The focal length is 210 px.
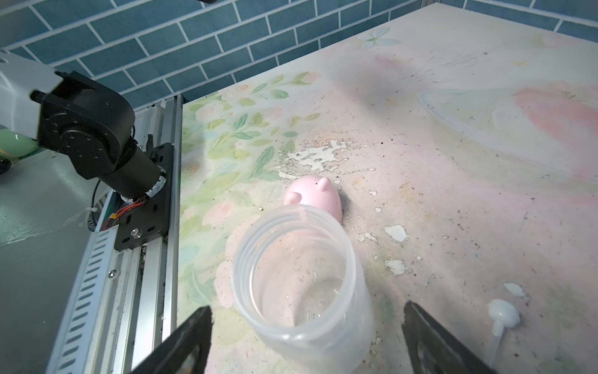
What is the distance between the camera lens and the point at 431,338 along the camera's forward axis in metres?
0.072

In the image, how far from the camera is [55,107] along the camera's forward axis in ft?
0.681

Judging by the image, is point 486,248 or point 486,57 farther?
point 486,57

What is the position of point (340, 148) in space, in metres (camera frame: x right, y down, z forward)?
(0.058, -0.063, 0.313)

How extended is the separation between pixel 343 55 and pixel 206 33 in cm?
31.6

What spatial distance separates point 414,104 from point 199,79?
0.497 meters

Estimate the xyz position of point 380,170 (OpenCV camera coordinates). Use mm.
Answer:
(104, -28, 276)

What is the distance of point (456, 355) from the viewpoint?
0.064m

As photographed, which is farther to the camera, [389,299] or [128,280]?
[128,280]

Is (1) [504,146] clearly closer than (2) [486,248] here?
No

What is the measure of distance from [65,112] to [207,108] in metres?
0.273

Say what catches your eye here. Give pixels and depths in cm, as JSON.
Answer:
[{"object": "pink dome cap", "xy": [311, 193], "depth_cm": 21.2}]

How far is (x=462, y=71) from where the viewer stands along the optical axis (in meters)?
0.365

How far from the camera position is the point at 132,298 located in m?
0.239

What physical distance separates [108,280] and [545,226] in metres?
0.480

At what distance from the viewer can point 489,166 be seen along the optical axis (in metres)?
0.251

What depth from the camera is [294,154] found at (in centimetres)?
32.7

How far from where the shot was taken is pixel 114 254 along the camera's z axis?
0.277m
